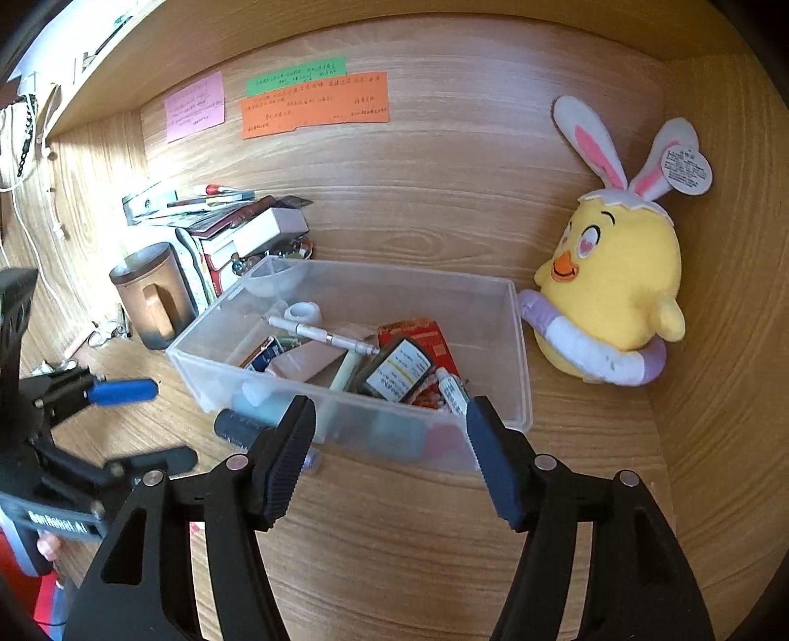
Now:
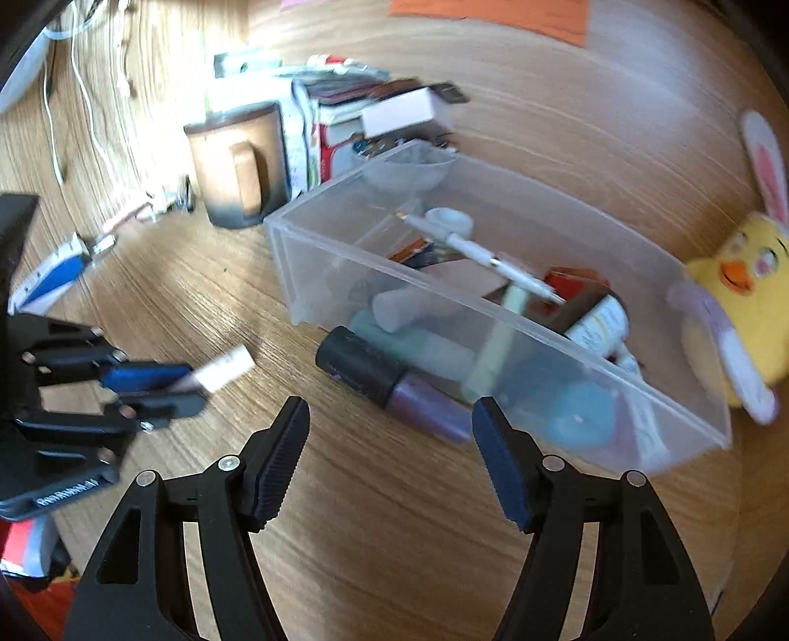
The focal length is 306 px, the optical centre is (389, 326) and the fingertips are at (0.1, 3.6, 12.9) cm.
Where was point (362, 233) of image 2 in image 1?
[240, 340]
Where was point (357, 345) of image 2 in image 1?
[235, 419]
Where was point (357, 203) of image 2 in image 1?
[235, 317]
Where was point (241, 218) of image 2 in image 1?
[163, 341]
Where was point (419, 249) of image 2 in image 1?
[265, 346]
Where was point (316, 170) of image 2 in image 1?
[211, 290]
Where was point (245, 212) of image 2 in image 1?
[164, 338]
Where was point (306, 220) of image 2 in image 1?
[197, 342]
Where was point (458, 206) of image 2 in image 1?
[314, 295]
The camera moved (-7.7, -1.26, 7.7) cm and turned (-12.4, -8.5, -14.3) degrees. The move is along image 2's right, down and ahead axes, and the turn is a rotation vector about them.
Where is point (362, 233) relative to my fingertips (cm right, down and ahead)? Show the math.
Same point in image 1: (240, 340)
Lens distortion: too large to triangulate
Depth by eye ≈ 21.2 cm
Right of the camera ≈ -2.0 cm
Down from the camera ≈ -6.7 cm
Offset = (right, down, depth) - fingertips = (-2.0, -6.7, 21.2) - (0.1, 3.6, 12.9) = (-2.1, -10.3, 8.3) cm
Between the fingers? no
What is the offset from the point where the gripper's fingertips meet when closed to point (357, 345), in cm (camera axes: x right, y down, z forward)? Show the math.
Same point in image 1: (235, 419)
Lens distortion: too large to triangulate
Depth by eye ≈ 15.0 cm
Right of the camera = (x - centre x) * depth / focal length = (357 - 389) * 15.0 / 306 = -1.6 cm
Down from the camera = (y - centre y) * depth / focal length = (345 - 326) * 15.0 / 306 = 0.9 cm
Offset = (right, down, depth) - fingertips = (-1.6, 0.9, 15.0) - (0.1, 3.6, 12.9) = (-1.7, -2.7, 2.1) cm
Between the fingers? no
